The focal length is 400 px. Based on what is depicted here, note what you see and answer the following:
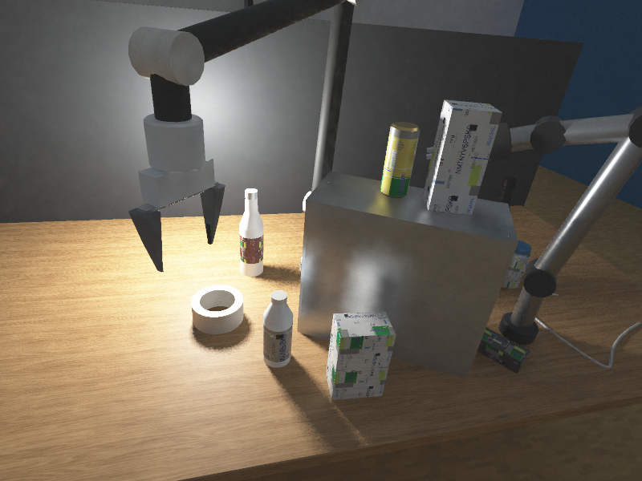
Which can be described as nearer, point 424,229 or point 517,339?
point 424,229

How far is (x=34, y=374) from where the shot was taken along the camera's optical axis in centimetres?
73.3

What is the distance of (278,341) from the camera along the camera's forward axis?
75.8 centimetres

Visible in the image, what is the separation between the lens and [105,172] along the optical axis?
1.18 meters

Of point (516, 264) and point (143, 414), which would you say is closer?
point (143, 414)

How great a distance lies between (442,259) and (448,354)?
21.8cm

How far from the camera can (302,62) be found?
3.782 ft

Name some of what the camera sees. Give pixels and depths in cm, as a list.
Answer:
- can (400, 159): 72.6 cm
- box (359, 354): 68.6 cm

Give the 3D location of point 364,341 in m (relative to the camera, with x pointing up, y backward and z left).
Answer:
(-0.169, -0.672, -0.073)

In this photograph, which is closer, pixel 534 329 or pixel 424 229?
pixel 424 229

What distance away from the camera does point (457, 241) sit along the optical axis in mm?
678

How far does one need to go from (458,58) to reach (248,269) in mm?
922

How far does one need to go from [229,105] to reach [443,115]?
69.5 cm

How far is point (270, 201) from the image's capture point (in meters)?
1.35

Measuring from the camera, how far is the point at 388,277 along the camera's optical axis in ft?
2.46

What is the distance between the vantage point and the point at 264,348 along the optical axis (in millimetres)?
785

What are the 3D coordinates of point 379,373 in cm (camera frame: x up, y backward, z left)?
(-23.9, -71.9, -10.6)

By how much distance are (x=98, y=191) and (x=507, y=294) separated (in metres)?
1.21
